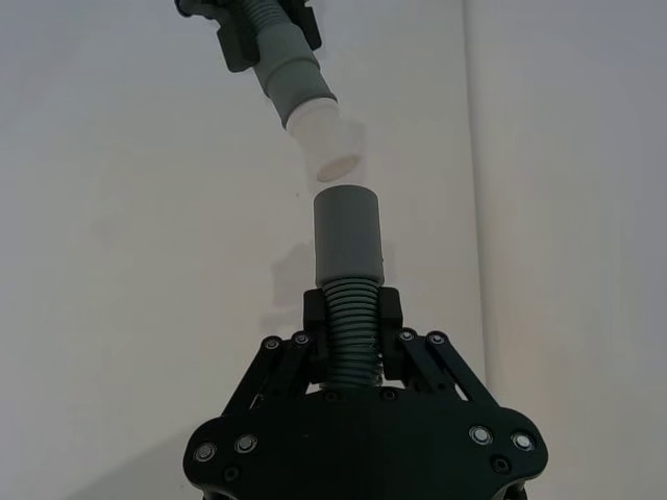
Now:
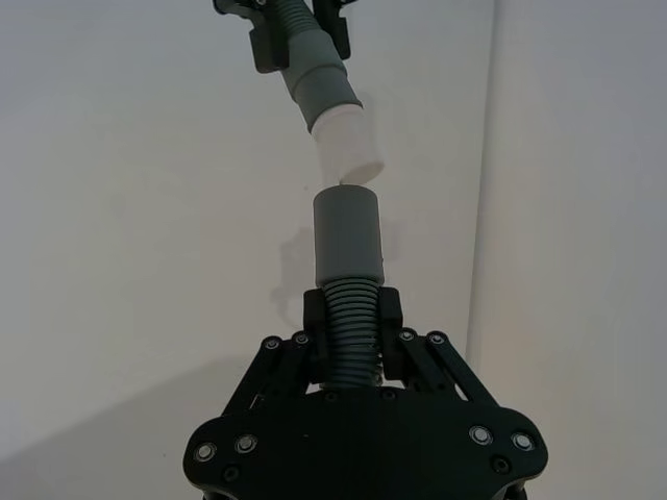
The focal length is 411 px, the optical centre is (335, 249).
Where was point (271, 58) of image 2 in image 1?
[241, 55]
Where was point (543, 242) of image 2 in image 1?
[541, 229]
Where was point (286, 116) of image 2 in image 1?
[266, 128]
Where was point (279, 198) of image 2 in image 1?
[268, 211]
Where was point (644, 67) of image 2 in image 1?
[617, 42]
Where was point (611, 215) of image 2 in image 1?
[606, 193]
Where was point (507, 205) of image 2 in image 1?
[499, 197]
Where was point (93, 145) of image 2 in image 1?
[71, 174]
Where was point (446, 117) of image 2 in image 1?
[427, 115]
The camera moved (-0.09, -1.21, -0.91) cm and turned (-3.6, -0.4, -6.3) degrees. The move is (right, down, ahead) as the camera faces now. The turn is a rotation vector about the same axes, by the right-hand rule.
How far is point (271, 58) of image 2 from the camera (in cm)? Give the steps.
Match in image 1: (241, 55)
Lens distortion: small
With the camera's turn undone = (241, 55) rotated by (3.6, 0.4, 6.3) degrees = (265, 13)
Disparity in y = 13 - 58 = -45 px
Pixels from centre = 13 - 249 = -236 px
Depth = (focal length * move down - pixels from centre * move ahead) / disparity = (411 * (-1.21) - (-236) * (-0.91)) / (-45) = (-497.31 - 214.76) / (-45) = -712.07 / (-45) = 15.8 cm
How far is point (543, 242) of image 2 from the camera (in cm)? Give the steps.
Match in image 1: (541, 229)
Lens distortion: small
With the camera's turn undone = (541, 229) rotated by (3.6, 0.4, 6.3) degrees = (548, 226)
Disparity in y = 226 - 242 = -16 px
Pixels from centre = 226 - 249 = -23 px
Depth = (focal length * move down - pixels from centre * move ahead) / disparity = (411 * (-1.21) - (-23) * (-0.91)) / (-16) = (-497.31 - 20.93) / (-16) = -518.24 / (-16) = 32.4 cm
